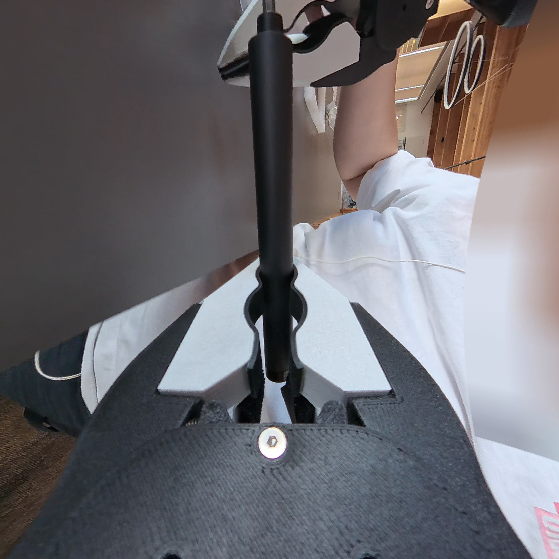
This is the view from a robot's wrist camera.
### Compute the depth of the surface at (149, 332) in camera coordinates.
187 mm

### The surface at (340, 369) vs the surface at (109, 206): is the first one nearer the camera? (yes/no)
yes

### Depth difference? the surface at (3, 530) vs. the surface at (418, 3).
640 mm

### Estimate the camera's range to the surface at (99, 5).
98 mm

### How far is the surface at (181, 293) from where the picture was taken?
224 mm

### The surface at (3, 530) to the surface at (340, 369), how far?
1467 mm

